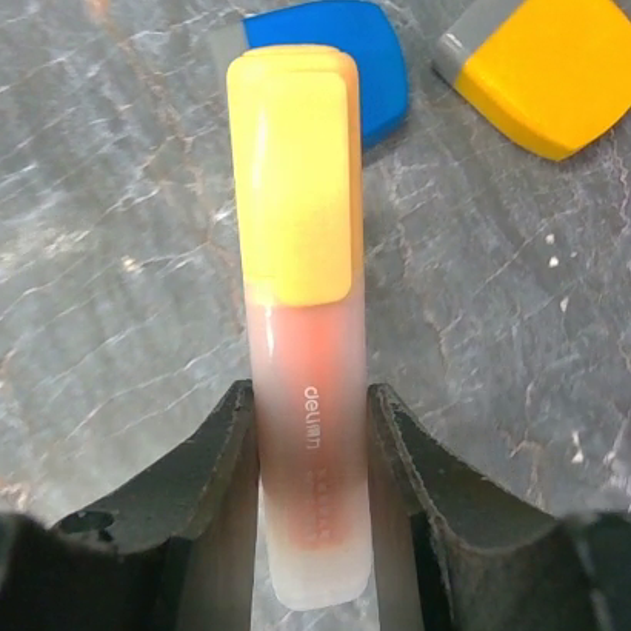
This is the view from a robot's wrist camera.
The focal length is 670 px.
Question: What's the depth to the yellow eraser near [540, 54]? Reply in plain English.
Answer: Close to 18.4 centimeters.

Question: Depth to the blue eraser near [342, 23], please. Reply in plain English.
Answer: 18.7 centimeters from the camera.

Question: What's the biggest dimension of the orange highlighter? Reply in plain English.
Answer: 11.4 centimeters or so.

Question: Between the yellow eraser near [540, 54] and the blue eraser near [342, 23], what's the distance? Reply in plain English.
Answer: 5.6 centimeters

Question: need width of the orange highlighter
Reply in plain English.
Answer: Maybe 2.2 centimeters.

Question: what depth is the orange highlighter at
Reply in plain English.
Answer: I'd estimate 11.0 centimeters.

